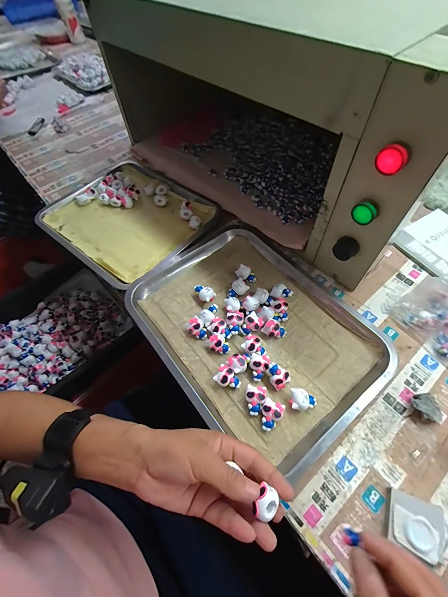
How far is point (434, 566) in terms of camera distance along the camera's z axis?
0.260 metres

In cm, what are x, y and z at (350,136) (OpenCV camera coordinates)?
(13.9, -17.7, 28.9)

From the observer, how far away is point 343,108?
279mm

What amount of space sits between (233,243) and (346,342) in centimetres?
25.0

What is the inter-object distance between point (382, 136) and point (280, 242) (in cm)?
22.5

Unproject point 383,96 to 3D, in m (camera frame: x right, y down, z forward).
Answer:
(0.149, -0.189, 0.247)

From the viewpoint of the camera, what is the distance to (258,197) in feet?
1.736

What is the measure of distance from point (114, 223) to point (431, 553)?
668mm

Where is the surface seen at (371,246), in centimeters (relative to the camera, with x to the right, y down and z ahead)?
(19.6, -7.0, 35.2)

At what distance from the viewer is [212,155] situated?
655 millimetres

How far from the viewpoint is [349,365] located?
363 millimetres

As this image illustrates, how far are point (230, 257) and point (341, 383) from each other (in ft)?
0.858

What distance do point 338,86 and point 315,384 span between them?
1.122 ft

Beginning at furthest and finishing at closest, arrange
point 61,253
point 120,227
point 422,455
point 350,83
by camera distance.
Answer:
1. point 61,253
2. point 120,227
3. point 422,455
4. point 350,83

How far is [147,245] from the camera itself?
51.2 cm

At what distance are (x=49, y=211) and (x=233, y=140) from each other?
46.2 centimetres

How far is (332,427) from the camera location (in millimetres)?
310

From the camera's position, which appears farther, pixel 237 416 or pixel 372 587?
pixel 237 416

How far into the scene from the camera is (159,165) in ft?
2.195

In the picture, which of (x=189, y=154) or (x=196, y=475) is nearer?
(x=196, y=475)

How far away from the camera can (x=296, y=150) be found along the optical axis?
0.567 meters

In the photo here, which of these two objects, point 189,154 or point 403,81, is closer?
point 403,81

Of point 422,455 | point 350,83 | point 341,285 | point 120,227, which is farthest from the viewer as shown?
point 120,227
